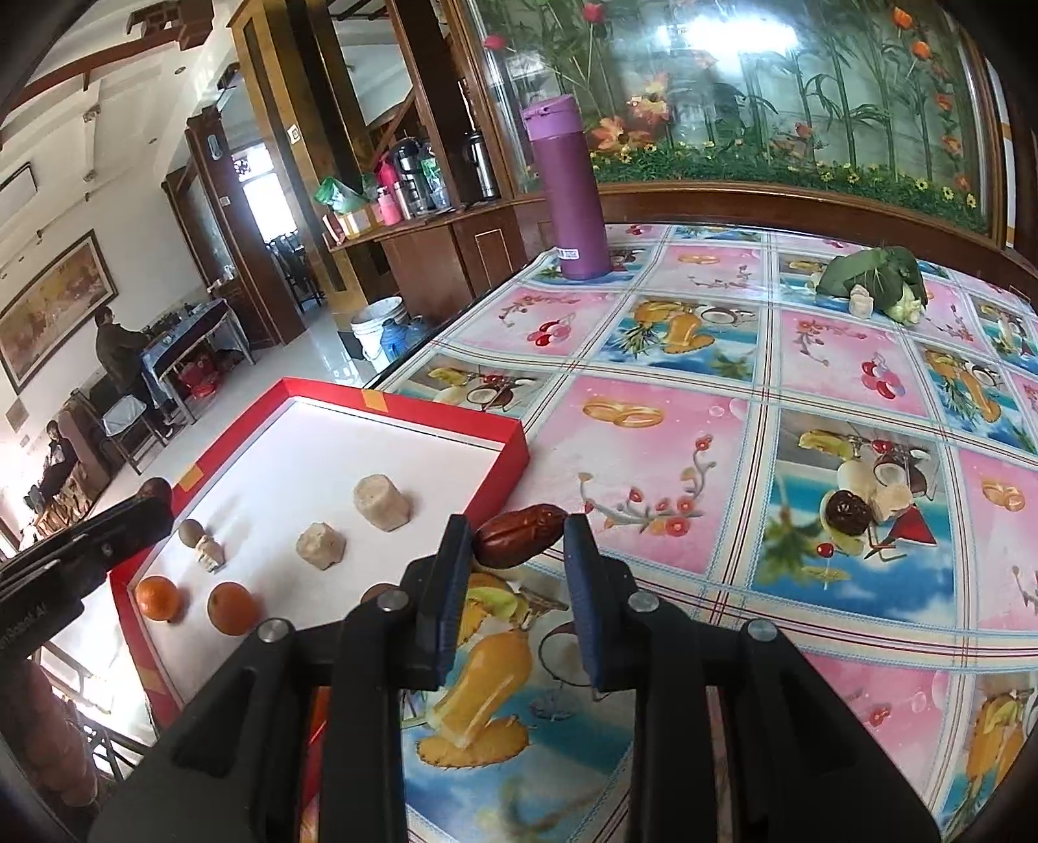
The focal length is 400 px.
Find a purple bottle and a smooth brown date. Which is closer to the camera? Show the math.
Purple bottle: at (553, 127), depth: about 32.8 cm
Smooth brown date: at (510, 539), depth: about 11.6 cm
Compare the depths: 11.6 < 32.8
Closer to the camera: smooth brown date
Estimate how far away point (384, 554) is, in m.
0.20
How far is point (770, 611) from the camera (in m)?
0.13
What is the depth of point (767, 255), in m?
0.38
